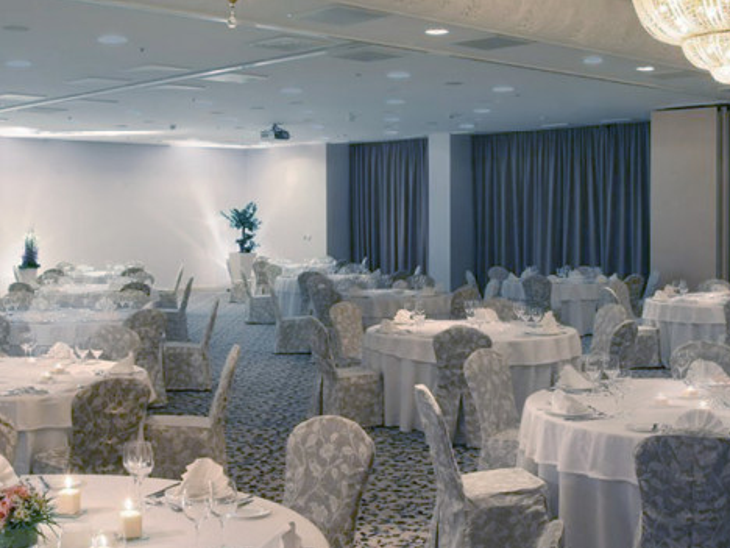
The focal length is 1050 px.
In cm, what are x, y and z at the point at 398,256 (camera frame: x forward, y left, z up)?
(2232, -73, 38)

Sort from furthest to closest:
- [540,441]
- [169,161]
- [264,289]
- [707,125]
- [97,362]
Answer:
[169,161] > [264,289] > [707,125] > [97,362] > [540,441]

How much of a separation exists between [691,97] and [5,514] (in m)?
12.0

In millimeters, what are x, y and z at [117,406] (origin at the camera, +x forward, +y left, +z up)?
(5385, 1236, -661)

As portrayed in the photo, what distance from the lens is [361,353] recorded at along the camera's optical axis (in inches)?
390

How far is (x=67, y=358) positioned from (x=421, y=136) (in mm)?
14334

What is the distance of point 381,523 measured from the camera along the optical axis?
611 cm

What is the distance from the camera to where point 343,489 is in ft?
13.1

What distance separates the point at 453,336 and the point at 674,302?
520cm

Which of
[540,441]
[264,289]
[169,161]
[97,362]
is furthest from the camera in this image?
[169,161]

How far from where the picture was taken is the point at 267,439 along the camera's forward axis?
842 centimetres

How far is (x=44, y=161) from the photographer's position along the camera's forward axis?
2232 centimetres

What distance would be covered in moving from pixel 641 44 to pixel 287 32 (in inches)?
128

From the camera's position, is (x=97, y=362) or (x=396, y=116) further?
(x=396, y=116)

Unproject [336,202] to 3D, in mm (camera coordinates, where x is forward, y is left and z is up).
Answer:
(23255, 623, 1606)

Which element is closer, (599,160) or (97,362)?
(97,362)

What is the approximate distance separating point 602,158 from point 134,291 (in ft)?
30.8

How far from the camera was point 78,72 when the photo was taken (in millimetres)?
11526

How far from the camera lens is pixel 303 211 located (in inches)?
973

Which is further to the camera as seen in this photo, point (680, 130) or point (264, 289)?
point (264, 289)

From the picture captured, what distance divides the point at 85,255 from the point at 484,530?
759 inches

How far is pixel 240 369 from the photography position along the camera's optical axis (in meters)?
12.3

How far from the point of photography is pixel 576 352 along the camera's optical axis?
8.98 metres
